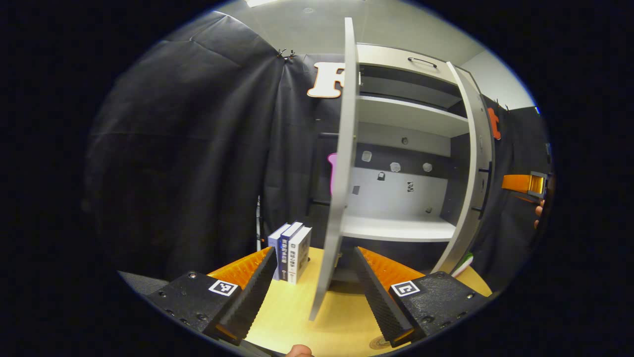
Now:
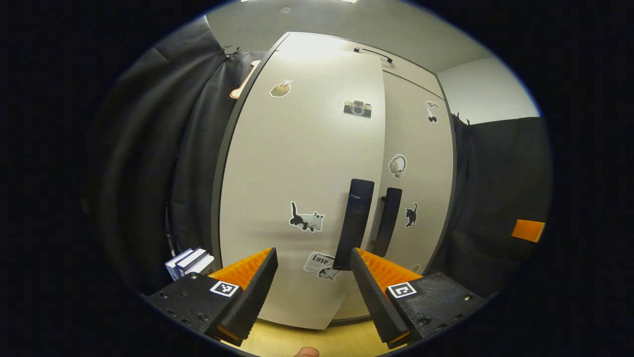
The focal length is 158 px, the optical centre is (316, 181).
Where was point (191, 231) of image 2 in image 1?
[281, 210]
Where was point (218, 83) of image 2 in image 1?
[289, 83]
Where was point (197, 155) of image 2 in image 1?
[287, 145]
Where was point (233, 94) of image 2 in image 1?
[310, 93]
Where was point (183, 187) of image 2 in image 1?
[275, 172]
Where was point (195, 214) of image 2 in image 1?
[286, 195]
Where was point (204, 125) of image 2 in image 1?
[288, 120]
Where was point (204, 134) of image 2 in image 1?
[290, 128]
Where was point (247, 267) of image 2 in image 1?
on the gripper
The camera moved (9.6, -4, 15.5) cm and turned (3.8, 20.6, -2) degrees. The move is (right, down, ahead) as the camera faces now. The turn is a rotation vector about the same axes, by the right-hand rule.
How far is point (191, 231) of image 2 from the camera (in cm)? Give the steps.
In image 1: (281, 210)
Lens distortion: too large to triangulate
Depth by eye ≈ 49.6 cm
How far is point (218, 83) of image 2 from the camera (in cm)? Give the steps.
In image 1: (289, 83)
Lens distortion: too large to triangulate
Depth by eye ≈ 52.8 cm
